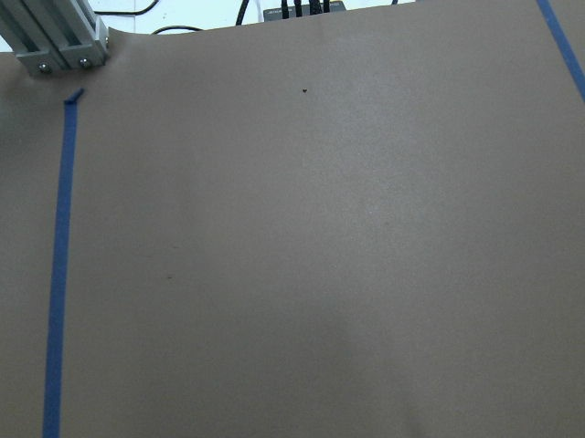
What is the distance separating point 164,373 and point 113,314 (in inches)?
2.07

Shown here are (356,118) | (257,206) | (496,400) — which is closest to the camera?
(496,400)

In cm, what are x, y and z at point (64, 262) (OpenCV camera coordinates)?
(-15.8, 3.1, 29.1)

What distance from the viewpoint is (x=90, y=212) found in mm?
305

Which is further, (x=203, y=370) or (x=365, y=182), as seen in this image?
(x=365, y=182)

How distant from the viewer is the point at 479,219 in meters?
0.292

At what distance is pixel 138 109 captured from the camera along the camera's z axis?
13.30 inches

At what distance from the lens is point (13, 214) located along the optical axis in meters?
0.305

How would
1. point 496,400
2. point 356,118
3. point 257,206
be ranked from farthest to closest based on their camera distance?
point 356,118 → point 257,206 → point 496,400

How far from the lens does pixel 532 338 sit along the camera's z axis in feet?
0.856

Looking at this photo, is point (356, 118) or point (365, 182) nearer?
point (365, 182)

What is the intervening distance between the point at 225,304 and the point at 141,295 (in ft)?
0.187

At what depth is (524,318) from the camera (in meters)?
0.266

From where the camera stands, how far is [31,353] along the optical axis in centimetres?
26.7

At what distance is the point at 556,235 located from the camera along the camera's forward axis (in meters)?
0.285

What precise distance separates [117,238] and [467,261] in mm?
240

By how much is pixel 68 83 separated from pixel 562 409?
1.386 ft

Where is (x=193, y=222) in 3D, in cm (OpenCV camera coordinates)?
(-7.1, 0.3, 29.9)

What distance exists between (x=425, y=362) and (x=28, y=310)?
257 mm

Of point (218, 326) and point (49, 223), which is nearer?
point (218, 326)

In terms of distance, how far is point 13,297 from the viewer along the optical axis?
282 mm

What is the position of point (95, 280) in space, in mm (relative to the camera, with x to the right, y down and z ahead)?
(-134, 43, 285)

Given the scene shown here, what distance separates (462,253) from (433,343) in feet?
0.211
